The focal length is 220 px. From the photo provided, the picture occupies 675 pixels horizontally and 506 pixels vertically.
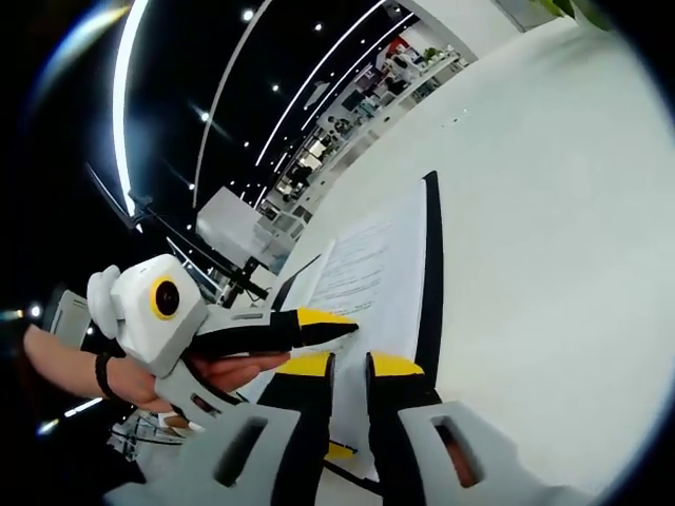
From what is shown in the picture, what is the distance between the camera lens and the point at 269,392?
2.60 inches

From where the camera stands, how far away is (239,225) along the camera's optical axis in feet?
14.04

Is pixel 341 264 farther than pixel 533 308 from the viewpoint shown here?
Yes

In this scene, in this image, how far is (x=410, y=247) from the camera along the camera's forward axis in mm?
195

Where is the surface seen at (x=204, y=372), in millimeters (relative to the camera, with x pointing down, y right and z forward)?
(97, -120, 142)

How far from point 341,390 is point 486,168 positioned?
0.751 feet

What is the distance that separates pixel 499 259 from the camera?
114 millimetres

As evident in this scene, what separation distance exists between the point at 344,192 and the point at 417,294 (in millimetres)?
578

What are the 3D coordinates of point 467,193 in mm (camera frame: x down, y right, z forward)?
(-59, 111, 176)

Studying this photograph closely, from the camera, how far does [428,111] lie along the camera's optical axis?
49.8cm

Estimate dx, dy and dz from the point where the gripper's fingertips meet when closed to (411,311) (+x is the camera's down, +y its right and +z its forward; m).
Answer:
(-0.025, 0.041, 0.020)

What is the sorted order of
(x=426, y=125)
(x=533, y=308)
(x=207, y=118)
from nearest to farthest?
1. (x=533, y=308)
2. (x=426, y=125)
3. (x=207, y=118)

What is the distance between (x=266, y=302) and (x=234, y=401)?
59.7cm

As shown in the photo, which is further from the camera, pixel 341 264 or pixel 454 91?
pixel 454 91

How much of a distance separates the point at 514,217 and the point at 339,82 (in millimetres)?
6641

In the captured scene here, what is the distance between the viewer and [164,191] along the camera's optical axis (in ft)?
9.08

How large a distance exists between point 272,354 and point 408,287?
0.13 m

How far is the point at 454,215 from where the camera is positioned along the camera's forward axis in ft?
0.58

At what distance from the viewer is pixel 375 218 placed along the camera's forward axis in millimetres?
303

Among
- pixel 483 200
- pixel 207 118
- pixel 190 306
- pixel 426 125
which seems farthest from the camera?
pixel 207 118

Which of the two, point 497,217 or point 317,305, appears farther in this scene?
point 317,305

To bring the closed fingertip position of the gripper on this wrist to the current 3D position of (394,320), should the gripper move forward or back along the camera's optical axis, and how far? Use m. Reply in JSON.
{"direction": "forward", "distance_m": 0.026}

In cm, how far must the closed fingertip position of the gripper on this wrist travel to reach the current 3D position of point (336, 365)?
4.9

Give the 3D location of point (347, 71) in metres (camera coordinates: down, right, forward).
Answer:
(-5.105, 0.036, 4.519)

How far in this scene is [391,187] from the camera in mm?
354

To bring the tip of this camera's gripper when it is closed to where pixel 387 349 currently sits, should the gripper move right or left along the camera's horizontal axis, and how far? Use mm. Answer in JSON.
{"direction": "right", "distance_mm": 24}

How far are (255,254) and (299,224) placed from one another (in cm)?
143.6
